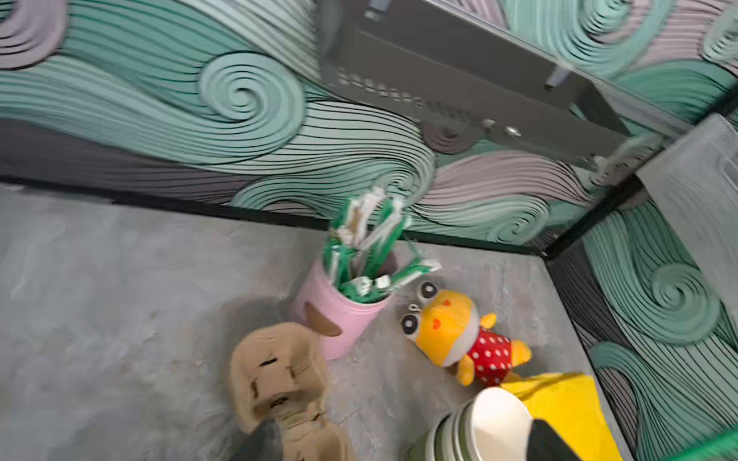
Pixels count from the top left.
Is the point at (24, 263) at a shallower depth than the point at (726, 70)?

Yes.

Say the depth of the point at (663, 81).

23.0 inches, roughly.

What's the depth to the point at (78, 96)?

I'd estimate 19.4 inches.

Would you say the point at (336, 289) or the point at (661, 445) is farther from the camera?

The point at (661, 445) sits farther back.

From the viewpoint of this shot, is the point at (349, 375) under 50 inches away?

Yes.

How far is the point at (726, 70) to the point at (661, 445)?

They're about 25.5 inches apart.

